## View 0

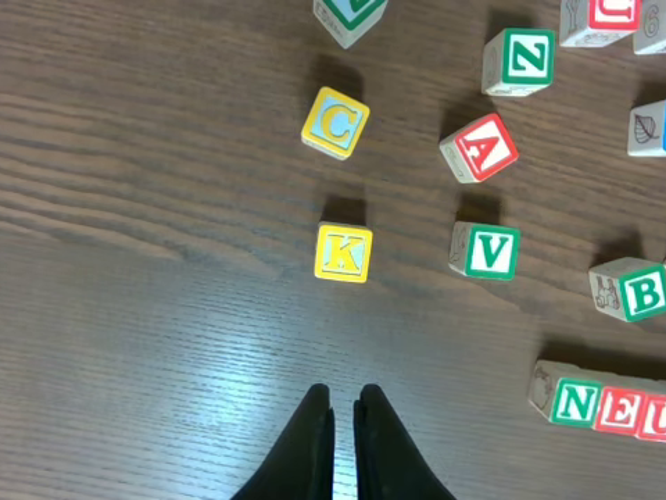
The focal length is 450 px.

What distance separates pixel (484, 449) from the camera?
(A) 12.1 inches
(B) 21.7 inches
(A)
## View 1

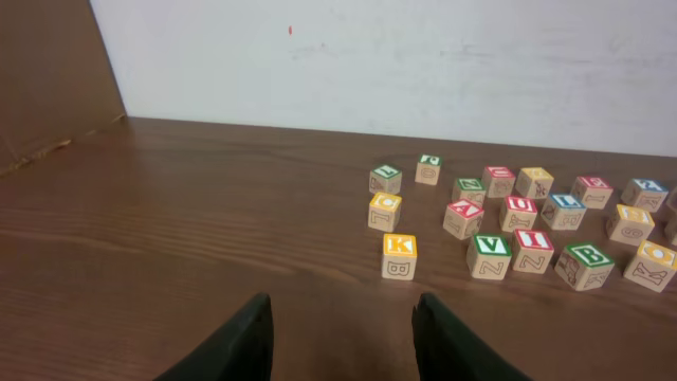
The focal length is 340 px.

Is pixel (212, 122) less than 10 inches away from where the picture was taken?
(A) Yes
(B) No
(B)
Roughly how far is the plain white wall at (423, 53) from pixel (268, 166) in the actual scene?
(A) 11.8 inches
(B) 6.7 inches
(A)
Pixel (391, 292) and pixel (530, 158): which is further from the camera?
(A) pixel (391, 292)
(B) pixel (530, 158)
(B)
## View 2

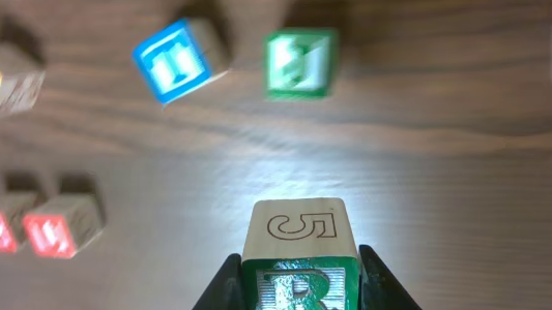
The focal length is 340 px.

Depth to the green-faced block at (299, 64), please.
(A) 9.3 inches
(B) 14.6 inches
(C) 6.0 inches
(C)
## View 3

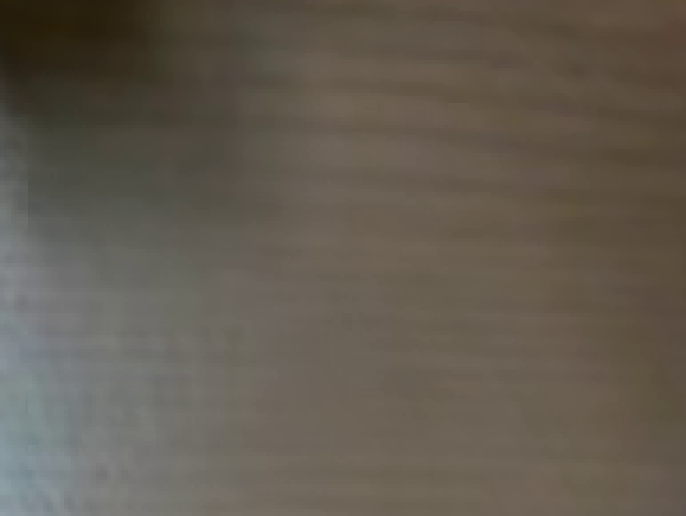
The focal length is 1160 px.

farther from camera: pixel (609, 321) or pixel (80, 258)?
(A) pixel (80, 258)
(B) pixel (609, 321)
(B)
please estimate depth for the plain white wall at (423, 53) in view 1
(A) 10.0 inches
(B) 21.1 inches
(B)
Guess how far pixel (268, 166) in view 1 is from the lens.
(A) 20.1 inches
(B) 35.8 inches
(A)
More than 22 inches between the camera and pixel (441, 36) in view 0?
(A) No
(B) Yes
(A)
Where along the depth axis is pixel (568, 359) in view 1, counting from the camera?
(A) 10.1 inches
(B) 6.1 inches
(A)
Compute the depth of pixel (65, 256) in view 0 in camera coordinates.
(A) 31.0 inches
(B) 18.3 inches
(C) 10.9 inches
(C)
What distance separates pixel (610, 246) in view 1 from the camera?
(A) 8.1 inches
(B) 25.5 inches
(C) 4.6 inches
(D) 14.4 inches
(D)
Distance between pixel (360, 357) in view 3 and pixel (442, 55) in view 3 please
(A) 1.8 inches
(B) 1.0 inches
(A)
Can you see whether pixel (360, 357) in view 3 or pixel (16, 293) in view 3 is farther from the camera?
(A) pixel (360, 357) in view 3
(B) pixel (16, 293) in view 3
(A)
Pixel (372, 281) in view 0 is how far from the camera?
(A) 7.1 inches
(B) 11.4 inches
(B)
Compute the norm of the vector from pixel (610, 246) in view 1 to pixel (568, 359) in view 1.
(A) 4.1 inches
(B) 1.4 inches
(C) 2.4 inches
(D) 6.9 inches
(D)
